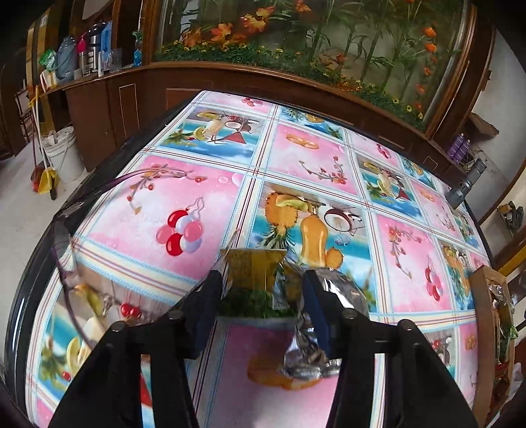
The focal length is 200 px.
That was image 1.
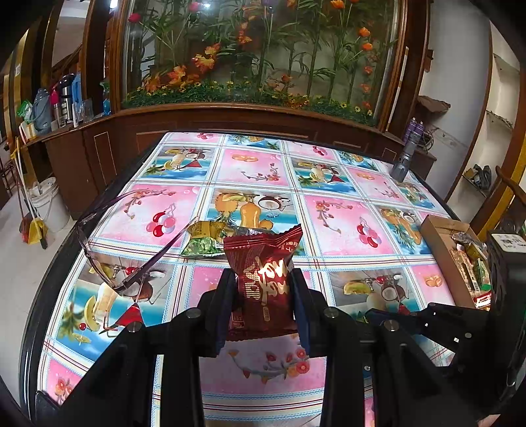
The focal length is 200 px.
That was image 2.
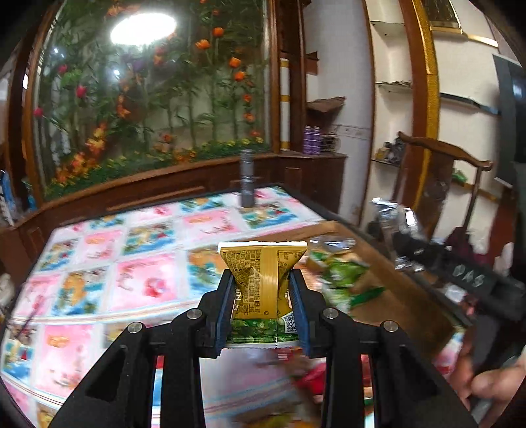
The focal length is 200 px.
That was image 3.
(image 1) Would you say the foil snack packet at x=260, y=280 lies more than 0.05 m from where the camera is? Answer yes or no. yes
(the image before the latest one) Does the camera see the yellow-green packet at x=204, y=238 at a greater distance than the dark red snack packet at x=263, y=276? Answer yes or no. yes
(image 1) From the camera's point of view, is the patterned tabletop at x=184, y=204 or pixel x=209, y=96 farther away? pixel x=209, y=96
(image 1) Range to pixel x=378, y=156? around 0.342 m
